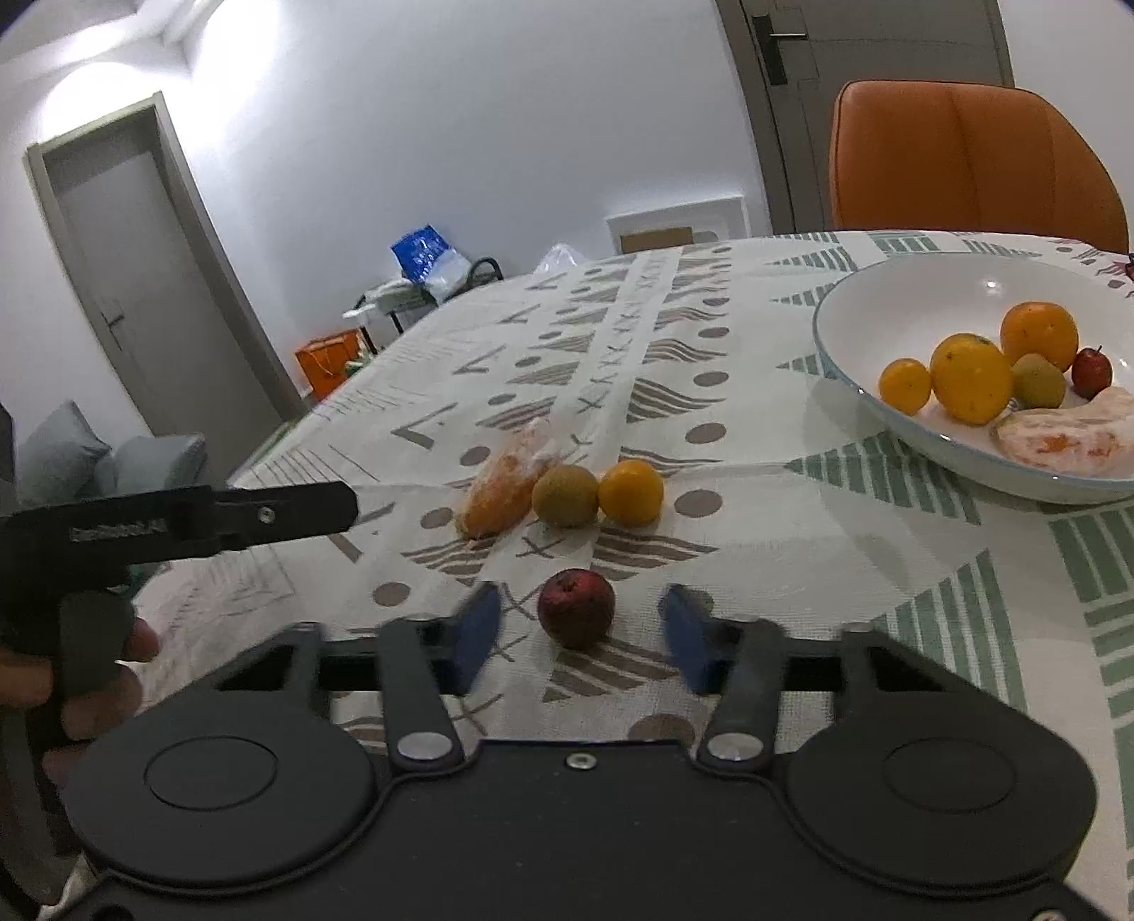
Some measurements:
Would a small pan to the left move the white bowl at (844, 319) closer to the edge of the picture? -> yes
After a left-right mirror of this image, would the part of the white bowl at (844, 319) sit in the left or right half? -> left
